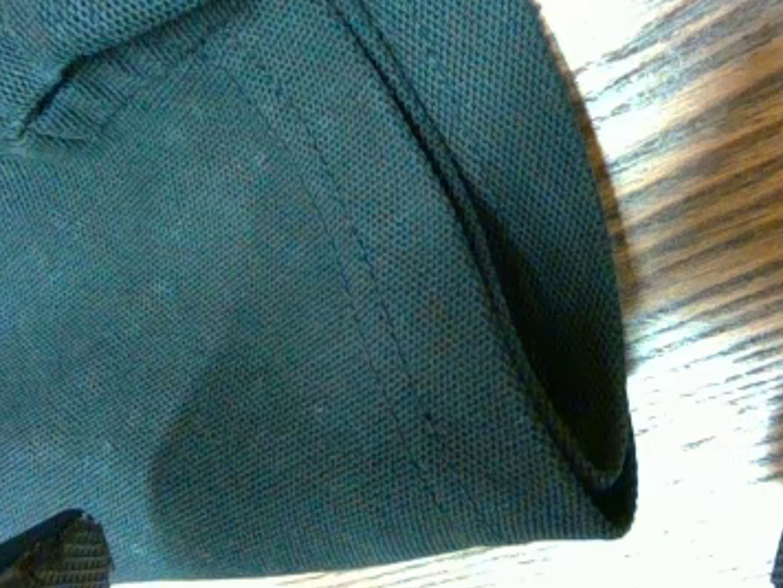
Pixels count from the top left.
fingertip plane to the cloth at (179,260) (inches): 1.4
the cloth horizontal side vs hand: left
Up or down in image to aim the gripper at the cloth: up
